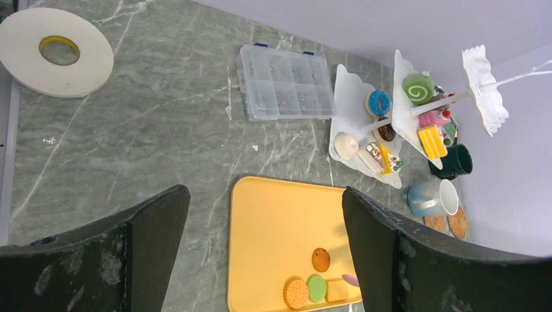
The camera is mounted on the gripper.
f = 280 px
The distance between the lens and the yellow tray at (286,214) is 50.7 cm.
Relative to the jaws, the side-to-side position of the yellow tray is 2.5 cm right.
